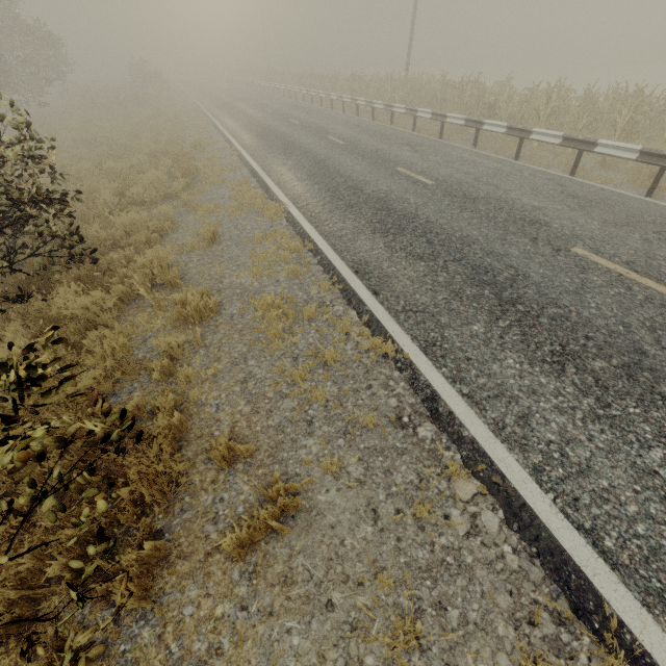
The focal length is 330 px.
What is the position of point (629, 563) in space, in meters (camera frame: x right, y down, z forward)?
(2.05, 1.60, 2.31)

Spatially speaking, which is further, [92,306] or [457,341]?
[92,306]

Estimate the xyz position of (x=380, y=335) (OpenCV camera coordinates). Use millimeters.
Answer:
(625, 34, 4398)

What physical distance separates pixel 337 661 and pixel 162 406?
269 centimetres

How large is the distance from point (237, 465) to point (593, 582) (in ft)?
9.40

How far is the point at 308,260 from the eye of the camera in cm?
620

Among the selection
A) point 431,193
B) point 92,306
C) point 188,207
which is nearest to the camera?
point 92,306

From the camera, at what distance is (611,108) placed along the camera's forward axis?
1129 cm

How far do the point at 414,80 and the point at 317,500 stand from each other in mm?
23869

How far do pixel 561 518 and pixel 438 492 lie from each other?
2.96 ft

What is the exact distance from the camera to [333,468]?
301cm

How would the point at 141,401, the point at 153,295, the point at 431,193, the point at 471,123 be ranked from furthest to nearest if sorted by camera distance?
the point at 471,123
the point at 431,193
the point at 153,295
the point at 141,401

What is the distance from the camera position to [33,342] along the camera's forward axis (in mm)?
2268

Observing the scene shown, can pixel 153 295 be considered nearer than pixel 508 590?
No

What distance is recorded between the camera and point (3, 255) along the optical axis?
5.18 metres

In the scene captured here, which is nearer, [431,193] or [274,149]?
[431,193]

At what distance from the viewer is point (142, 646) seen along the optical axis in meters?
2.24

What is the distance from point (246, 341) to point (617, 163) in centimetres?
1188

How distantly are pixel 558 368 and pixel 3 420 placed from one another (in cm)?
458

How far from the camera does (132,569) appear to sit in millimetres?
2451

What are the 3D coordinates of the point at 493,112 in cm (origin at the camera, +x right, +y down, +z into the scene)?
(649, -889, 1345)

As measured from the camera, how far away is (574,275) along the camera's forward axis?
4.93 meters

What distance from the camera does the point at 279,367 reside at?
4.02 metres
